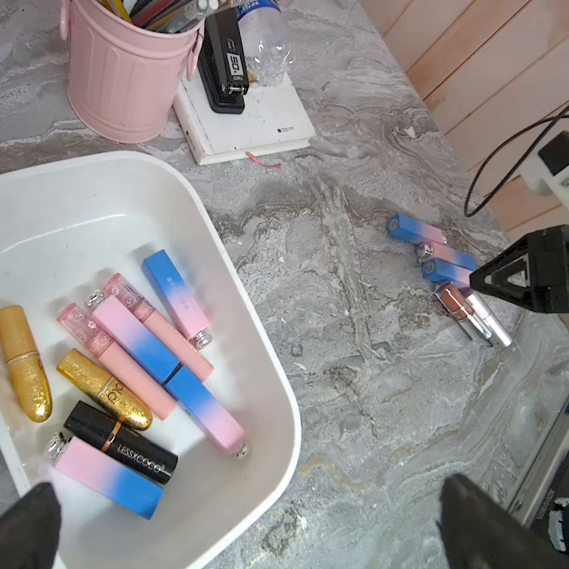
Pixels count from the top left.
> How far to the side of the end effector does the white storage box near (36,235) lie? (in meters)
That's 0.161 m to the left.
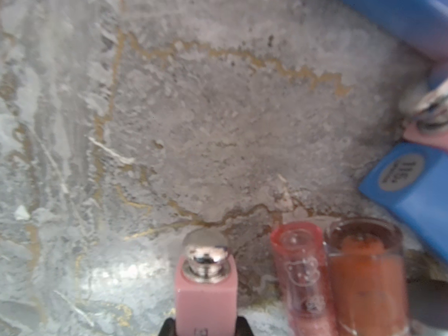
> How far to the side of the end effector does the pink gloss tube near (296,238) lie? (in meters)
That's 0.030 m to the right.
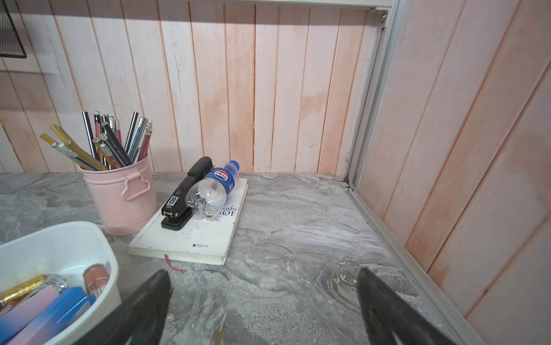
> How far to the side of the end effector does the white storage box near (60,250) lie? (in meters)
That's 0.277 m to the left.
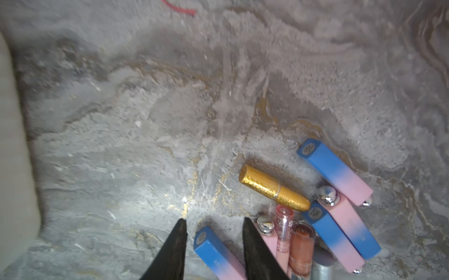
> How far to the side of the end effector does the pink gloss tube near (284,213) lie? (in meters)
That's 0.067 m to the right.
